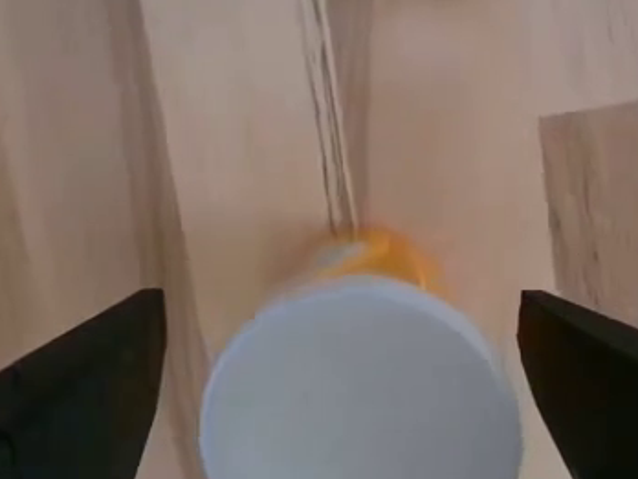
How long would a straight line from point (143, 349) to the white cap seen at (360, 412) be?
approximately 3.7 cm
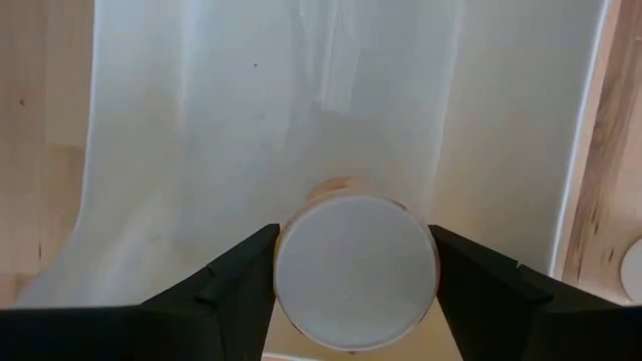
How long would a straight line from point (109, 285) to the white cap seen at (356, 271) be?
approximately 14.4 cm
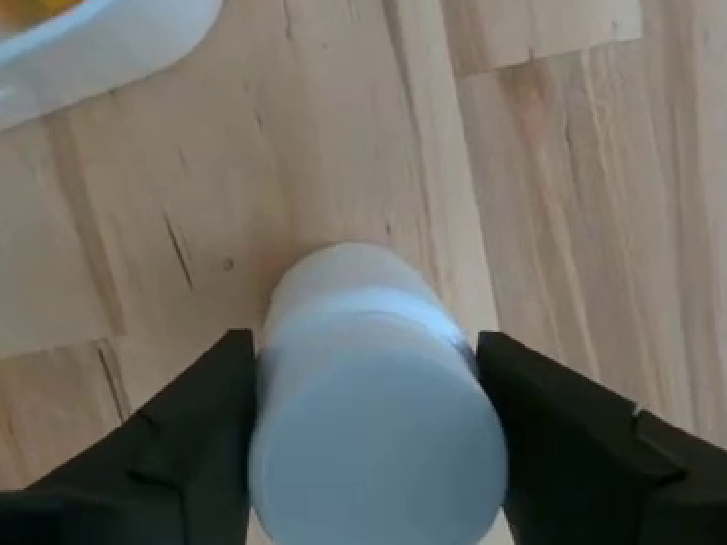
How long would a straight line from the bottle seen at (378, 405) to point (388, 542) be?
approximately 1.8 cm
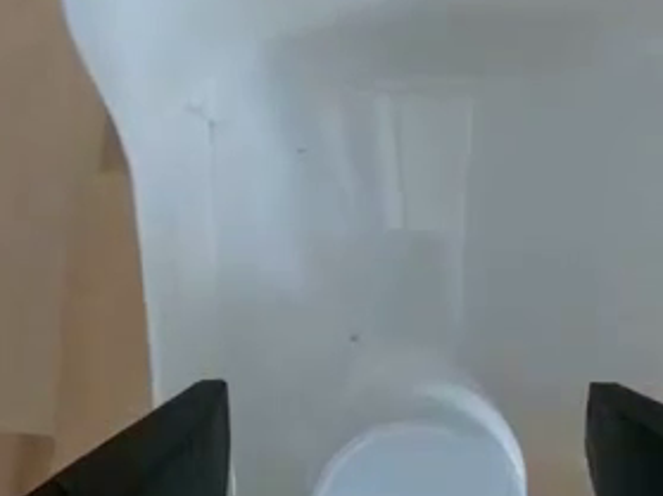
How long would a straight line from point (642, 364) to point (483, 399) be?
approximately 4.2 cm
